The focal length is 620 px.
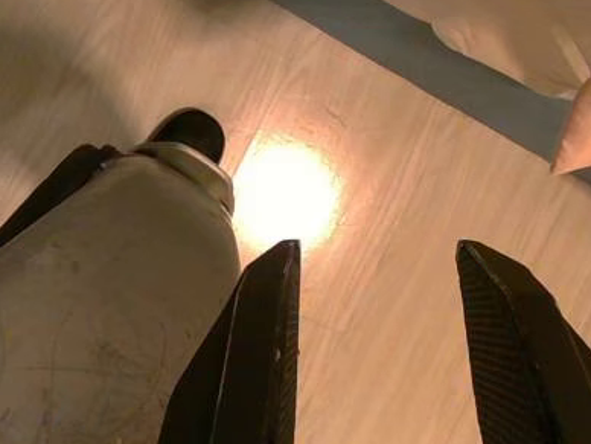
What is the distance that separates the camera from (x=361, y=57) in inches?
24.72

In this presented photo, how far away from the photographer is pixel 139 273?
139mm

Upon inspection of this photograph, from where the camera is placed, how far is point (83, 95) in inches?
23.08

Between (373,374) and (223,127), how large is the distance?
0.321 metres

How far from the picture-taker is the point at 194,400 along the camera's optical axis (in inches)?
3.14

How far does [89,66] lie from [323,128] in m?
0.234

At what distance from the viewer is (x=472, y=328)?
0.106 meters

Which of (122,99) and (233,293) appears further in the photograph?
(122,99)

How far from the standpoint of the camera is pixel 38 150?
590 mm

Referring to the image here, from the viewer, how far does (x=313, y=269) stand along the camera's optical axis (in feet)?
2.145

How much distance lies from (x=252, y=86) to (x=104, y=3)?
0.156 m

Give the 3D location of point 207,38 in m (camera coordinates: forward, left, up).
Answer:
(0.595, 0.084, 0.176)

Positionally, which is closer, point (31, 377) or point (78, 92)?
point (31, 377)

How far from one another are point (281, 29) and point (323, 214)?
0.633ft

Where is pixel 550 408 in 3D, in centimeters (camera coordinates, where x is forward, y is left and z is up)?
(7.2, -3.0, -2.2)

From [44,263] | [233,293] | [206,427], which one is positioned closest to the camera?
[206,427]

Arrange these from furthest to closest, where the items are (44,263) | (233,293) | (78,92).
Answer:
(78,92)
(44,263)
(233,293)

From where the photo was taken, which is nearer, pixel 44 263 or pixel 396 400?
pixel 44 263

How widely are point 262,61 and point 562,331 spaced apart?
21.99 inches

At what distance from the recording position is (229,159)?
0.619 meters

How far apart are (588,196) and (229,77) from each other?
43.3 cm

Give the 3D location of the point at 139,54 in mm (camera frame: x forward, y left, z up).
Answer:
(587, 147, 159)

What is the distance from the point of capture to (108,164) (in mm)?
232
